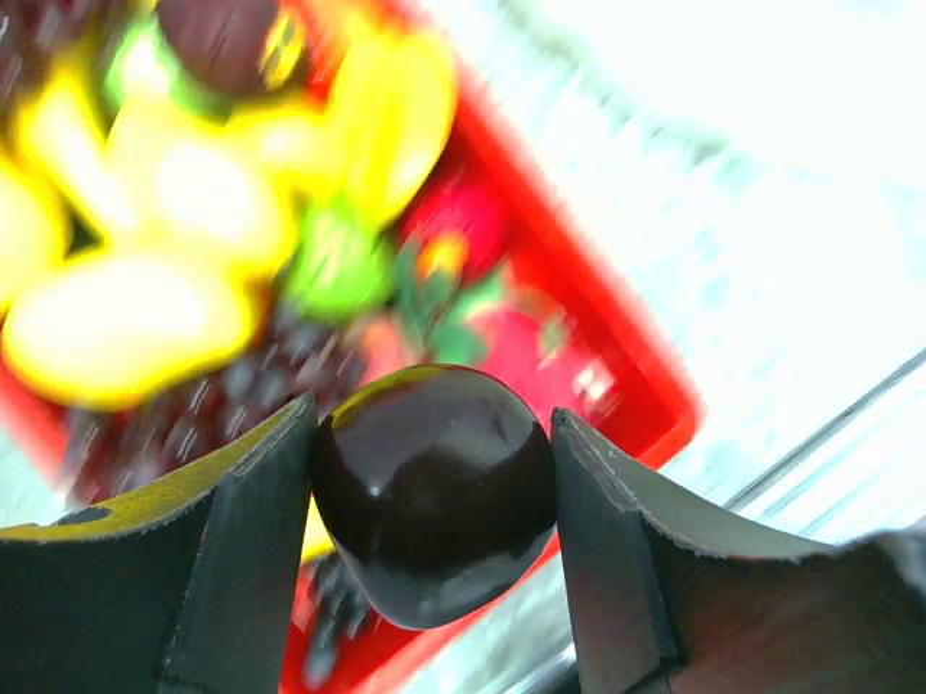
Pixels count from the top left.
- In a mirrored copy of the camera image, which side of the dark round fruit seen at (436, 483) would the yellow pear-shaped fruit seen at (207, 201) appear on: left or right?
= right
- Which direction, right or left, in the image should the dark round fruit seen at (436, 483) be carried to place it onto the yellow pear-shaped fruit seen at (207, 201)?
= left
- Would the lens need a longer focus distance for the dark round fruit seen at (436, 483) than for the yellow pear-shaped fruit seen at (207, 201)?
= no
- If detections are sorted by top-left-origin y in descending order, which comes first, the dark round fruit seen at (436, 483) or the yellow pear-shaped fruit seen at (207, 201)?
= the dark round fruit
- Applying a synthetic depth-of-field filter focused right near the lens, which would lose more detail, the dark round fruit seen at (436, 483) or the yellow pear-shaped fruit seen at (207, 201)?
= the yellow pear-shaped fruit
